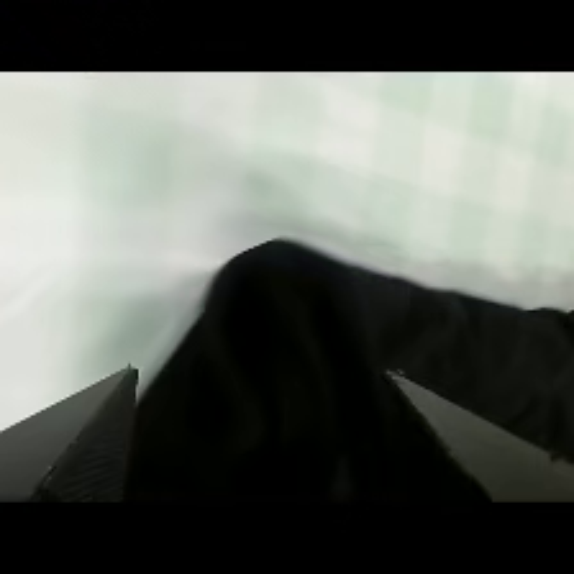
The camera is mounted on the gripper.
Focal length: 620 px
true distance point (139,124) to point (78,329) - 88 millimeters.
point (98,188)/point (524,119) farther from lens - Point (524,119).
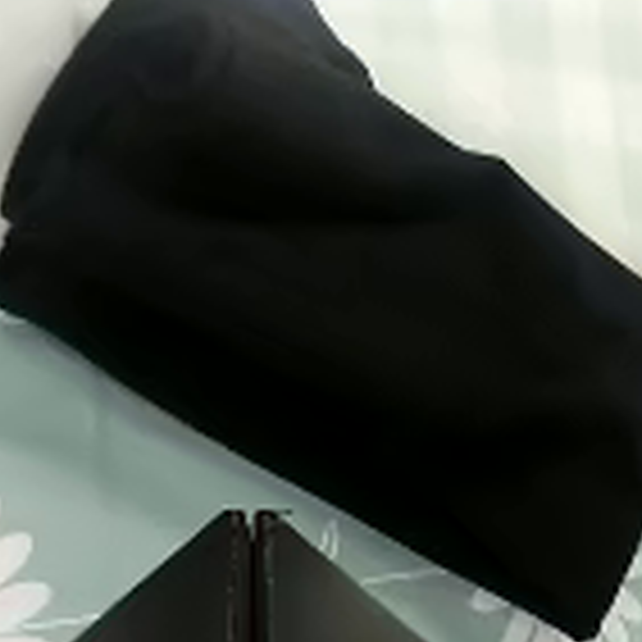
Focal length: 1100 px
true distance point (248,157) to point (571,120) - 212 millimeters.
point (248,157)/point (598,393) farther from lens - Point (598,393).
